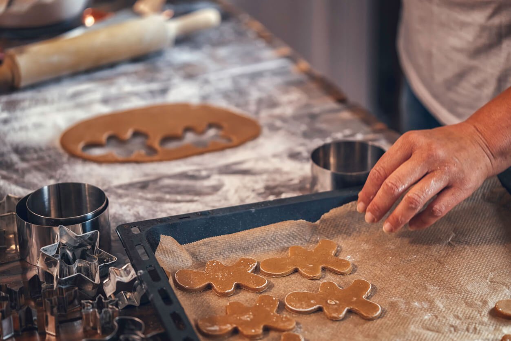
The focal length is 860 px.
Q: Along the viewing direction, how far away is the raw cookie dough shape seen at [160, 131] in m?
A: 1.198
Q: Along the viewing direction, how far away is the gingerbread man cookie seen at [335, 301] in m?
A: 0.810
Q: Along the viewing direction, how far away is the tall round cookie cutter seen at [49, 232] in m?
A: 0.842
Q: Along the viewing direction, how far away is the spot at pixel [448, 174] in m?
A: 0.872
Q: Along the viewing direction, how far away is the star-shaped cookie cutter seen at [74, 260] in m?
A: 0.845
Q: Along the viewing direction, how far away is the spot at pixel [331, 248] in m?
A: 0.885
Q: The spot at pixel [458, 151] — depth in m?
A: 0.885
Q: need distance the star-shaped cookie cutter seen at [74, 260] to the tall round cookie cutter seen at [49, 232]
(in m)
A: 0.037
